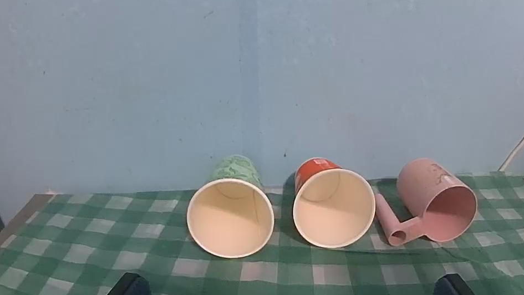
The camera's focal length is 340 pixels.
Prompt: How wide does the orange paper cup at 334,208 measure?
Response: Roughly 0.087 metres

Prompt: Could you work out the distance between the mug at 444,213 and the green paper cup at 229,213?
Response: Roughly 0.263 metres

